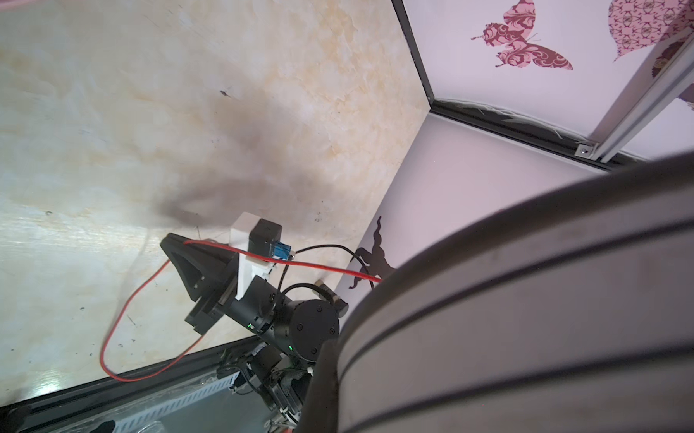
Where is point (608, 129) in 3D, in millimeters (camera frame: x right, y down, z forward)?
(566, -177, 566)

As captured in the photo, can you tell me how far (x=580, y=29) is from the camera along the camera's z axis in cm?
40.6

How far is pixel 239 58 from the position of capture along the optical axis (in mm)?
311

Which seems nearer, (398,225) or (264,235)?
(264,235)

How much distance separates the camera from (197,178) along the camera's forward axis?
34.0 cm

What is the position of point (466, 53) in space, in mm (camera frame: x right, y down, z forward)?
(268, -342, 577)

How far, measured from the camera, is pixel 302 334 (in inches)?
10.75

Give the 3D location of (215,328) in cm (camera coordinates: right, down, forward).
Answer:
(-25.1, 19.8, 49.8)

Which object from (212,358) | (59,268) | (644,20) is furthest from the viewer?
(212,358)

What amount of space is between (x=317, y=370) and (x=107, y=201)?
0.324 metres

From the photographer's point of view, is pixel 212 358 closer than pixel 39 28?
No

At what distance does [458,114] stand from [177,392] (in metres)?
0.942

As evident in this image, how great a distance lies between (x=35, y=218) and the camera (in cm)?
24.2

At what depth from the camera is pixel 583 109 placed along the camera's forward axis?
0.558 meters

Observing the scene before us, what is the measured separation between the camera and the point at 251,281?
0.313 meters

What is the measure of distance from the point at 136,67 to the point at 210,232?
0.710 feet

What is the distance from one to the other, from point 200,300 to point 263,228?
0.411 feet

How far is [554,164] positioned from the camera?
681 millimetres

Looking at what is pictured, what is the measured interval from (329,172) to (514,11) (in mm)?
413

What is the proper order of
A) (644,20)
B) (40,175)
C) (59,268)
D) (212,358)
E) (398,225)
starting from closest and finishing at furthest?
1. (40,175)
2. (59,268)
3. (644,20)
4. (212,358)
5. (398,225)

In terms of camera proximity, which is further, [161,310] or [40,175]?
[161,310]

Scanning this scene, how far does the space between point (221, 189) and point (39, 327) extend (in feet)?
0.771

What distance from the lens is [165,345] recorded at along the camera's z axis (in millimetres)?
428
